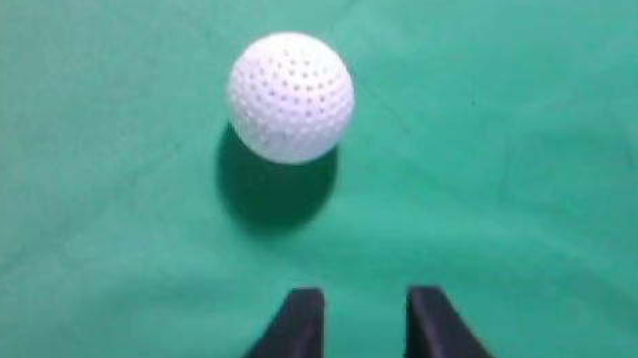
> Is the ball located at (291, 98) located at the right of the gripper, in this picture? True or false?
false
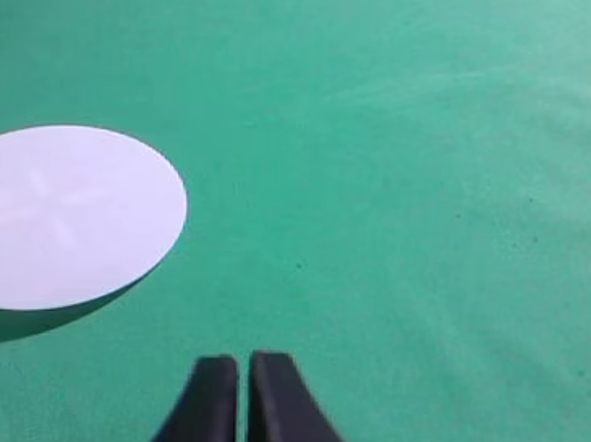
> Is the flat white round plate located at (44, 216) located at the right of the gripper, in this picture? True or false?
false
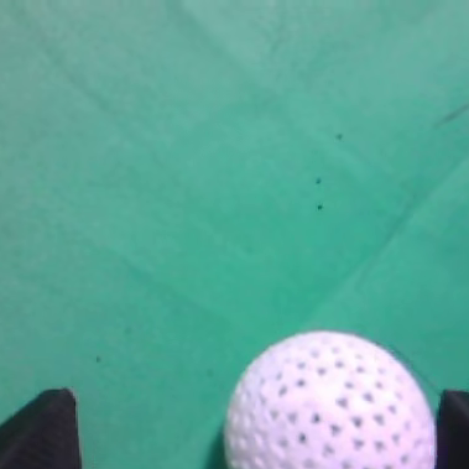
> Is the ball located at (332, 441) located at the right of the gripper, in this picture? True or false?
true
